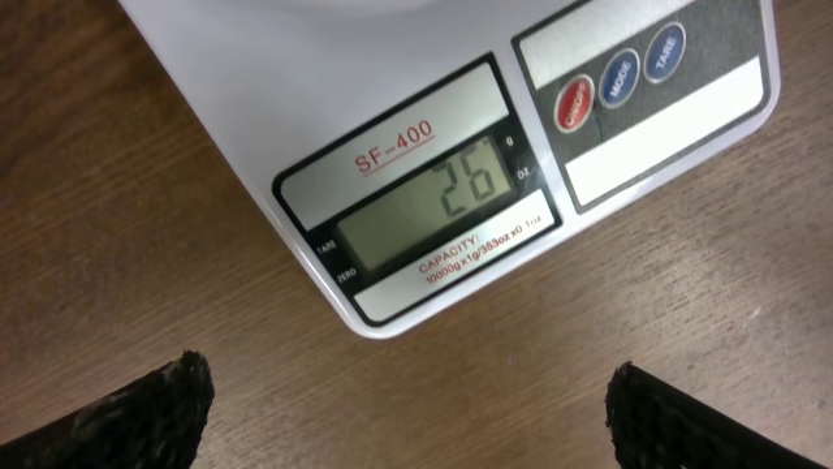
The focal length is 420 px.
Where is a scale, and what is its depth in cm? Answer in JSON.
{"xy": [437, 129], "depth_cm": 11.4}
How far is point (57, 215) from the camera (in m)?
0.128
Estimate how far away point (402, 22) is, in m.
0.104
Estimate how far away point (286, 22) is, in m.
0.101
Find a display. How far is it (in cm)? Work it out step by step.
Position in the image: (464, 183)
Edges: (351, 247), (501, 161)
Size in pixels = √((501 - 351)² + (247 - 161)²) = 173 px
Actual size ≈ 4.9 cm
Depth = focal length · actual size / size in pixels = 420 · 4.9 / 173 = 11.9 cm
